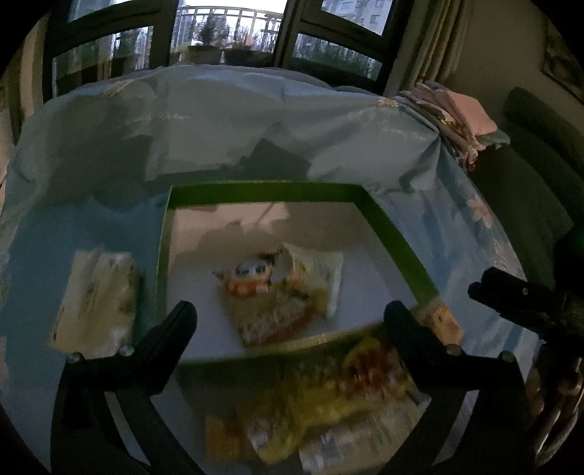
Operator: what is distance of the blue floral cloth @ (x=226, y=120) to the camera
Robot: Roughly 0.353 m
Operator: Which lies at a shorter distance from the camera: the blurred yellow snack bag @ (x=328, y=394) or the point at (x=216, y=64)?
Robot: The blurred yellow snack bag @ (x=328, y=394)
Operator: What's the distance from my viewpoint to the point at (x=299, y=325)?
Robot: Roughly 0.202 m
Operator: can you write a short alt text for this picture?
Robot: a black gripper reaches toward an open box and some snack packets on a bed.
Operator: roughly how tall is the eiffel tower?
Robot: about 330 metres
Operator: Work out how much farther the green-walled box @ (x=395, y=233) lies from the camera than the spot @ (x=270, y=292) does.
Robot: Roughly 0.061 m
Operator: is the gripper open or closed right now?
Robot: it's open
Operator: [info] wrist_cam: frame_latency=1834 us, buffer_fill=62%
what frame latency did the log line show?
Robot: 1834 us
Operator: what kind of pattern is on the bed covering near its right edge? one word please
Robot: floral
